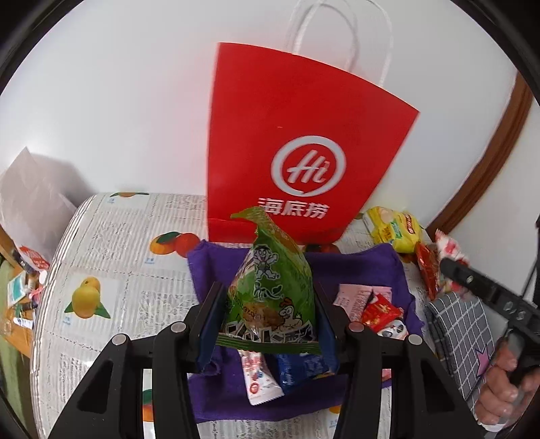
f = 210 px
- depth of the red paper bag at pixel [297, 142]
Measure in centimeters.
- Looks like 19.1 centimeters.
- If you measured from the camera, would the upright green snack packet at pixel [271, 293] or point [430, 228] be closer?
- The upright green snack packet at pixel [271, 293], it seems.
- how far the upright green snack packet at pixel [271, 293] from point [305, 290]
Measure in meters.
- My estimate is 0.017 meters.
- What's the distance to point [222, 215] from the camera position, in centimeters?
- Looks like 27.3 centimeters.
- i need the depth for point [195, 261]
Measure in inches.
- Somewhere near 9.7 inches.
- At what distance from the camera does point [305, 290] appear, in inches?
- Roughly 3.7 inches from the viewpoint.
